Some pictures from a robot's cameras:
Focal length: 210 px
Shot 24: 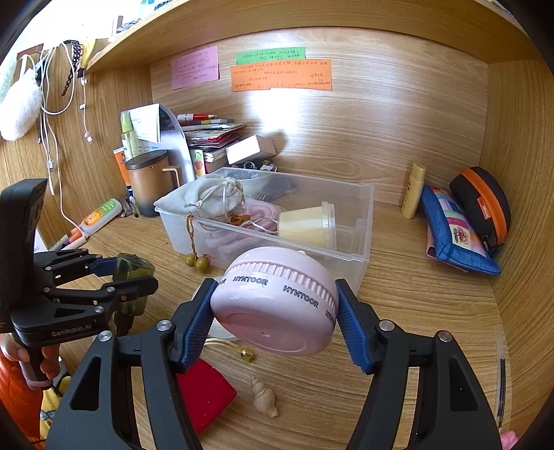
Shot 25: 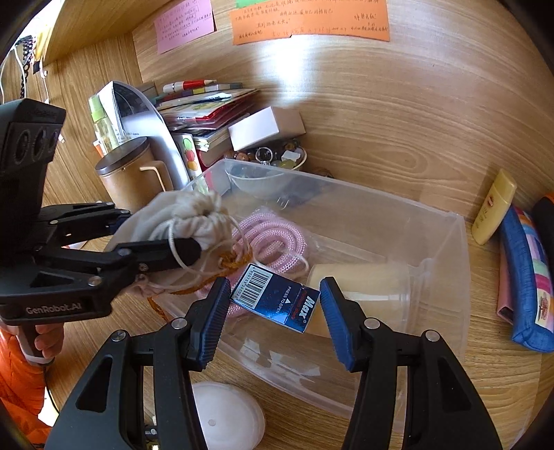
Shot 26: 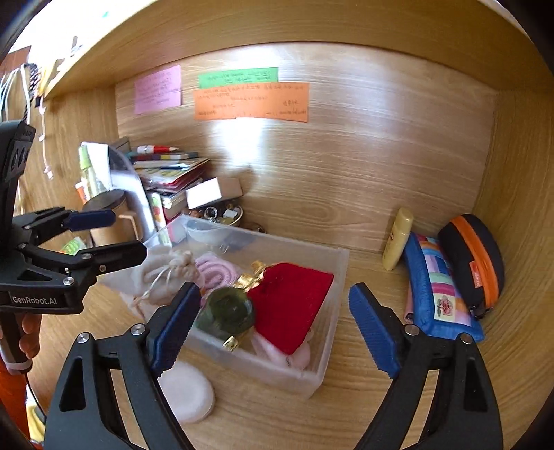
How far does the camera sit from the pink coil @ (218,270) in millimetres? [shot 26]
288 mm

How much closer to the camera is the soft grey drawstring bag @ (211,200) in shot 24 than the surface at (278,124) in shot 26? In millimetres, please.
82 mm

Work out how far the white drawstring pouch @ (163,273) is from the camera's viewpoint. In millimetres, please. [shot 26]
191 mm

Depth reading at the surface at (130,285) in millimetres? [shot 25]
93 mm

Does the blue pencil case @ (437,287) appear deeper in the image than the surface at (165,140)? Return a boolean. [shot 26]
false

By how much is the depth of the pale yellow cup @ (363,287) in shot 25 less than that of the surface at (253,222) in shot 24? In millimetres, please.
181 mm

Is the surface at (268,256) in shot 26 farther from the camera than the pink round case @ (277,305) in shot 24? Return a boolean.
true

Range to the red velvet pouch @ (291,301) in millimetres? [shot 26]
177 mm

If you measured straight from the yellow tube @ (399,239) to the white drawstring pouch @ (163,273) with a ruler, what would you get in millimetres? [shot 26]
318 mm

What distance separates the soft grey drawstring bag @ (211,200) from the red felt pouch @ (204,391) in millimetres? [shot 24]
188 mm

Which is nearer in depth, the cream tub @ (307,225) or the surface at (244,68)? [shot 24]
the cream tub @ (307,225)

